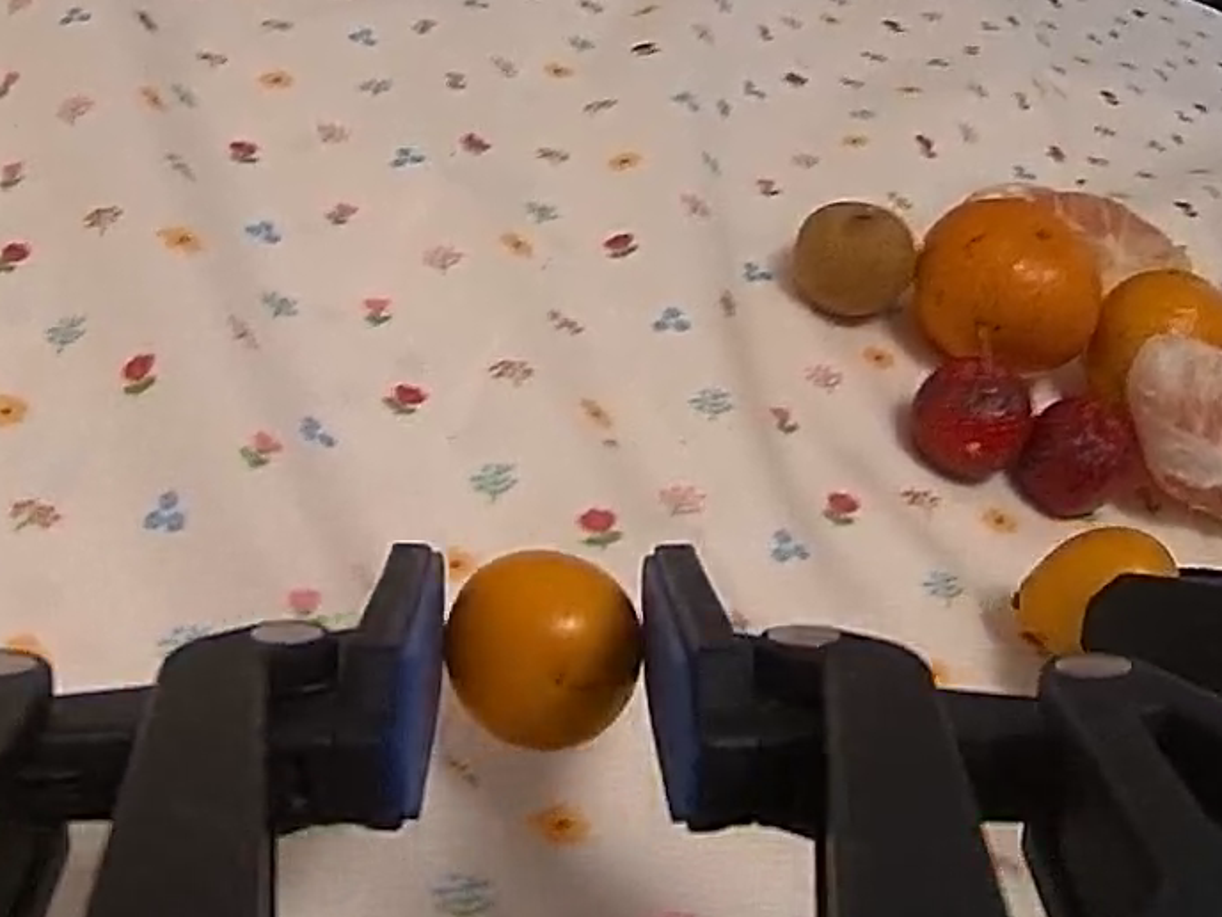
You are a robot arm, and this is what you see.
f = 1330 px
[request] what is distance between the brownish-green fruit located at [853, 258] and the small round orange fruit located at [539, 635]
Answer in cm. Number only.
[reply] 16.9
[request] The brownish-green fruit located at [853, 258] — how wide is it in reality (cm)? Number only.
[reply] 2.8
